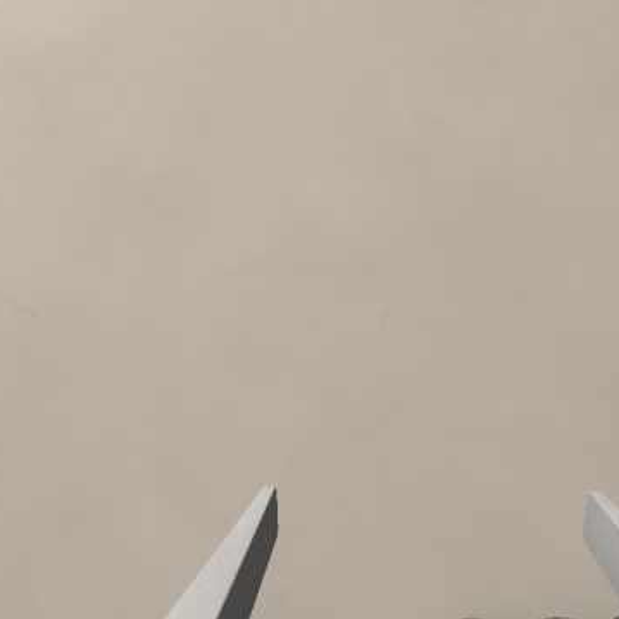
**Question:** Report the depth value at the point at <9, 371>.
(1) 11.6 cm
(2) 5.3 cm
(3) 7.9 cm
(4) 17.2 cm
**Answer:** 4

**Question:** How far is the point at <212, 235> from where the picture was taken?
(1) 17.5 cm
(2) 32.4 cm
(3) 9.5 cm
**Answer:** 1

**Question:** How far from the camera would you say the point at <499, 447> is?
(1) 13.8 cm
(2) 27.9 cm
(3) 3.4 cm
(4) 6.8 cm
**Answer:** 1

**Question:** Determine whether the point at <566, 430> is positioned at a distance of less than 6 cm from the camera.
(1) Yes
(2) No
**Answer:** 2

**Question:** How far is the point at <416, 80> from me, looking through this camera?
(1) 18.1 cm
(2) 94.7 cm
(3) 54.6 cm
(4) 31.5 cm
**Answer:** 1

